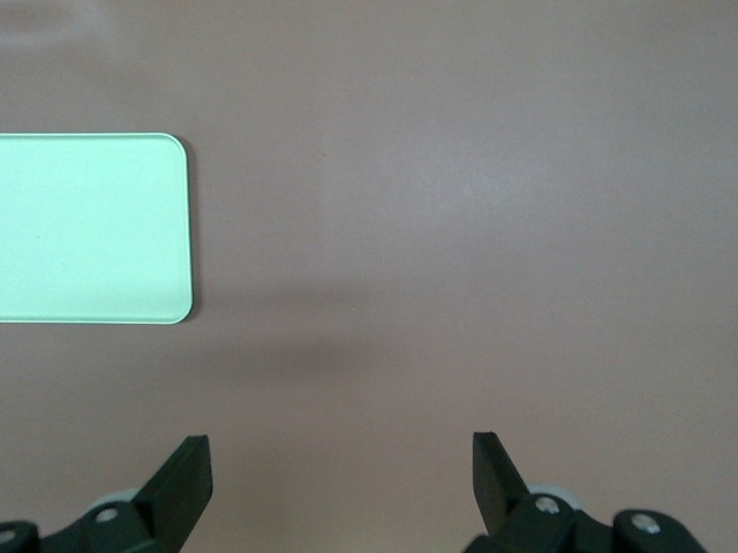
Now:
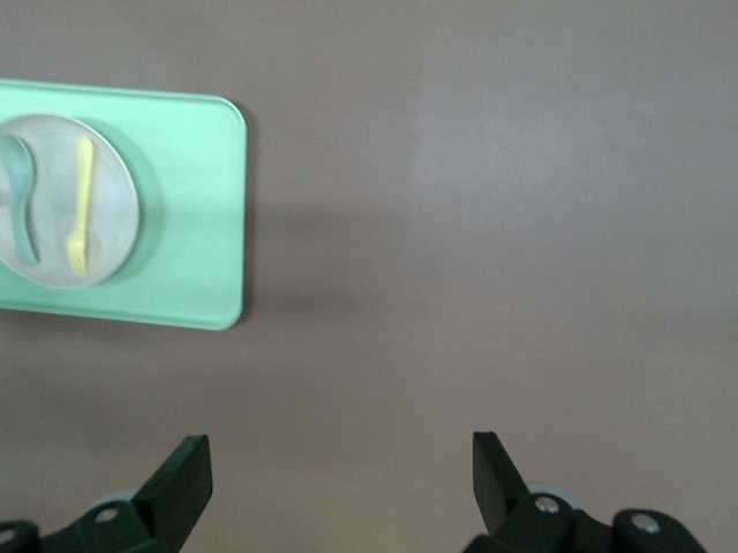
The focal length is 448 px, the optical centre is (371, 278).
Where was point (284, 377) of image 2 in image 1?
[232, 361]
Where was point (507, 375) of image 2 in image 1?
[420, 340]
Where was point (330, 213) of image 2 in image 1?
[259, 218]
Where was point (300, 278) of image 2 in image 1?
[239, 273]
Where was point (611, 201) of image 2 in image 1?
[481, 187]
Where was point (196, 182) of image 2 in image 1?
[149, 202]
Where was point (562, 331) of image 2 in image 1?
[459, 298]
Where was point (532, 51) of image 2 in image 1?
[402, 78]
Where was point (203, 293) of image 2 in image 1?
[159, 293]
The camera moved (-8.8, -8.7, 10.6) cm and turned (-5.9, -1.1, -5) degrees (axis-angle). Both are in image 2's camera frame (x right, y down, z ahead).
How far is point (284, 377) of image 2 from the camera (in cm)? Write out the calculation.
Match in image 1: (232, 361)
Lens distortion: small
Without the rotation = (232, 361) rotated by (5.9, 1.1, 5) degrees = (238, 302)
Disparity in y = 302 − 377 = -75 px
Pixels from centre = 302 − 278 = 24 px
Depth = (focal length × move down − pixels from centre × move ahead) ÷ disparity = (448 × (-8.7) − 24 × 10.6) ÷ (-75) = (-3897.6 − 254.4) ÷ (-75) = -4152 ÷ (-75) = 55.4 cm
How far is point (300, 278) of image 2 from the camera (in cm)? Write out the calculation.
Match in image 1: (239, 273)
Lens distortion: small
Without the rotation = (239, 273) rotated by (5.9, 1.1, 5) degrees = (250, 216)
Disparity in y = 216 − 278 = -62 px
Pixels from centre = 216 − 278 = -62 px
Depth = (focal length × move down − pixels from centre × move ahead) ÷ disparity = (448 × (-8.7) − (-62) × 10.6) ÷ (-62) = (-3897.6 − (-657.2)) ÷ (-62) = -3240.4 ÷ (-62) = 52.3 cm
